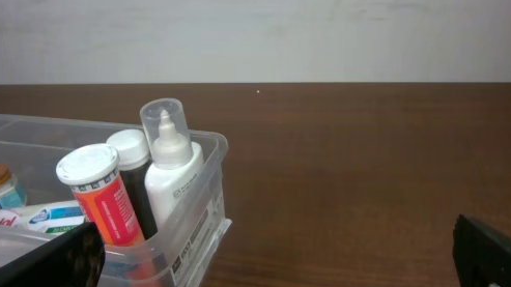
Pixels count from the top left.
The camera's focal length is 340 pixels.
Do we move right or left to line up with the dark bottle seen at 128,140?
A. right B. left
B. left
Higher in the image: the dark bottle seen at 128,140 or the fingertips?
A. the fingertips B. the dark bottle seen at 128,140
B. the dark bottle seen at 128,140
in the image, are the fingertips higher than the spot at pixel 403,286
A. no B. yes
B. yes
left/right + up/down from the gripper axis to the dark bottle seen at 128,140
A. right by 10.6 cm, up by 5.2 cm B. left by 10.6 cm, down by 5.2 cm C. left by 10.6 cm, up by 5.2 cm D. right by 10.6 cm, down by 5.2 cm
B. left by 10.6 cm, down by 5.2 cm
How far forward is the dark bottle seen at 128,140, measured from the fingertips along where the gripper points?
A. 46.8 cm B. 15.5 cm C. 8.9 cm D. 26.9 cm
B. 15.5 cm
